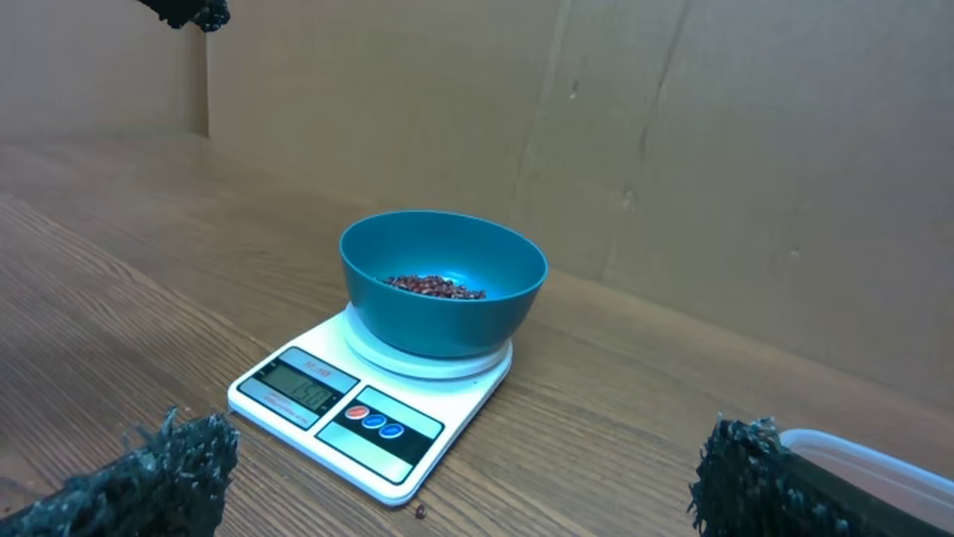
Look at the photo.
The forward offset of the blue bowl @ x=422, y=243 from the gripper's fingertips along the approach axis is 14.1 inches.
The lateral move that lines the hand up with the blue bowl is 2.0 inches to the left.
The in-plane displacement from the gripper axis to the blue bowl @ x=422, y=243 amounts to 2.0 inches to the left and 4.0 inches down.
